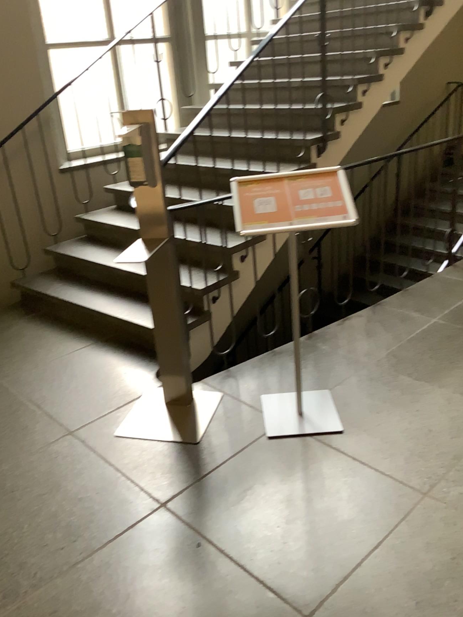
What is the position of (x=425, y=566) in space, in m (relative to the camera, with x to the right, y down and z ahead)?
(0.60, 0.81, 1.78)

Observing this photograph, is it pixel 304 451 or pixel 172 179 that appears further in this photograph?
pixel 172 179

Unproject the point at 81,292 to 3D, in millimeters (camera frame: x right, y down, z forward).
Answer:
(-1011, -108, 3844)

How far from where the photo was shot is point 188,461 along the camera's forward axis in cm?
234

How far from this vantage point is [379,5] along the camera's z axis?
4.00 meters

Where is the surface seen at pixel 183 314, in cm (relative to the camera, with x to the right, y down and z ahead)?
(-25, 3, 293)

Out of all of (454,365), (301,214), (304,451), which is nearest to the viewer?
(301,214)

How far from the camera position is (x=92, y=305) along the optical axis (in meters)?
3.54

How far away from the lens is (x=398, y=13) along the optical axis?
4218mm

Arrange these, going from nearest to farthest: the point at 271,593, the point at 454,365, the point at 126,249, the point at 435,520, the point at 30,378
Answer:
the point at 271,593 < the point at 435,520 < the point at 454,365 < the point at 30,378 < the point at 126,249

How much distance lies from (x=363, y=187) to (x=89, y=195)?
2467 mm

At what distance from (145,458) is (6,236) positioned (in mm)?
2551

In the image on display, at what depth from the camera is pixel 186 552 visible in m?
1.90

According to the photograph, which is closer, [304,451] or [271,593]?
[271,593]

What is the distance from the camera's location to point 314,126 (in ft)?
12.8

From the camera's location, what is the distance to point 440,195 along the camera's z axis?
3913 mm

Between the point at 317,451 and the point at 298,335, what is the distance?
100 cm

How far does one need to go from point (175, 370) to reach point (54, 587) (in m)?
1.04

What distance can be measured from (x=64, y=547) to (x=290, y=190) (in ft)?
5.01

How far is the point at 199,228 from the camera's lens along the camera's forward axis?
375 centimetres

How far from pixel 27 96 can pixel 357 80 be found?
8.16 ft

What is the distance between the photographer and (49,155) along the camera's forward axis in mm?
4374

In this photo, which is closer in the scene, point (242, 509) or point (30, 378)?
point (242, 509)
